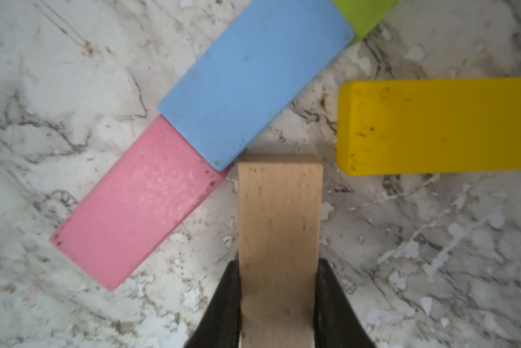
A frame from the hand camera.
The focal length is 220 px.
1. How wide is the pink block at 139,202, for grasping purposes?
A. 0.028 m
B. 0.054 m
A. 0.028 m
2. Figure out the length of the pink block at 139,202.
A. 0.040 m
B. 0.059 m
B. 0.059 m
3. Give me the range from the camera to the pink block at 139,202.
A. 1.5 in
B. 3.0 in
B. 3.0 in
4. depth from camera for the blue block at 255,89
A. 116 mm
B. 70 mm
B. 70 mm
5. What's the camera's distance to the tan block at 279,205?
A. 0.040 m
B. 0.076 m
B. 0.076 m
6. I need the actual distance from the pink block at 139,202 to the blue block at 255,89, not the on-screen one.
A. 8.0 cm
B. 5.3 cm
B. 5.3 cm
